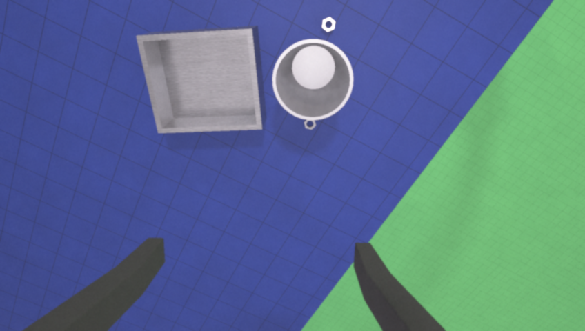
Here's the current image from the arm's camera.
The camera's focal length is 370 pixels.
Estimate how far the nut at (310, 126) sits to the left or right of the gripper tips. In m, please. right: 0.032
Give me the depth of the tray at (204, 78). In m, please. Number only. 0.441
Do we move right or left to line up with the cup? right
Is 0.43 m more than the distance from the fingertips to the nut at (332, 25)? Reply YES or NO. YES.
